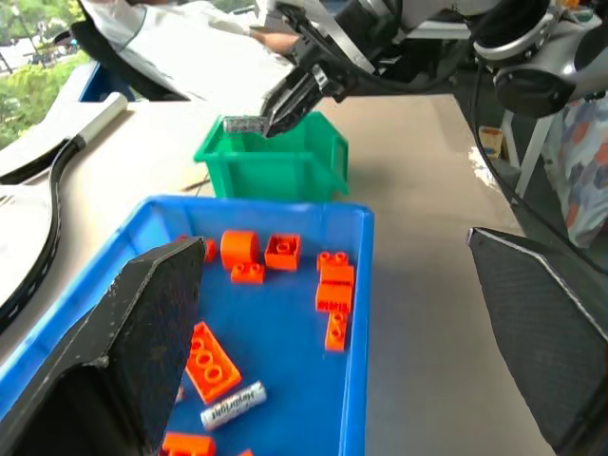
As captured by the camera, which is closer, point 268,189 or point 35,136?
point 268,189

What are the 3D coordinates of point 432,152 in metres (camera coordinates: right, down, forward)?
(0.170, -0.106, 0.498)

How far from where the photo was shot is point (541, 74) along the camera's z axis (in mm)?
314

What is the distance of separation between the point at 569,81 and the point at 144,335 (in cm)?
37.5

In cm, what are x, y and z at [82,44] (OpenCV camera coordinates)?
(-54.5, -46.1, 89.9)

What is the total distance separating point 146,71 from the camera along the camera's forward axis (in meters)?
0.947

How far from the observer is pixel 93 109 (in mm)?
676

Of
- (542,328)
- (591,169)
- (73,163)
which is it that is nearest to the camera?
(542,328)

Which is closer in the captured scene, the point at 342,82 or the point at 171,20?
the point at 342,82

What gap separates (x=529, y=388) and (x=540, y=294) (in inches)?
0.80

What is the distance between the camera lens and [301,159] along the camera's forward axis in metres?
0.362

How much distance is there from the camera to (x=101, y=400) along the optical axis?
57 mm

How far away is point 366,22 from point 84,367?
0.289m

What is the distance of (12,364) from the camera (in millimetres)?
228

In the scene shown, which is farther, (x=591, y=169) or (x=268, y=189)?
(x=591, y=169)

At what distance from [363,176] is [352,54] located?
0.665 feet

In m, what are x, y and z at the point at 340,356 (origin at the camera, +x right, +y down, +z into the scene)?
(0.026, 0.092, 0.276)

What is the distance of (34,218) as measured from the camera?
0.433 metres

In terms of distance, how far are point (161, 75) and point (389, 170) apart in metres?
0.732

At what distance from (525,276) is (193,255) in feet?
0.241

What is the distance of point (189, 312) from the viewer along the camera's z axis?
0.283ft

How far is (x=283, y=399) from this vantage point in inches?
10.01

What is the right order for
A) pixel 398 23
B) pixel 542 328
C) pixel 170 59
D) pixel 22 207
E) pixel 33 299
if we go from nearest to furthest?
pixel 542 328 → pixel 398 23 → pixel 33 299 → pixel 22 207 → pixel 170 59
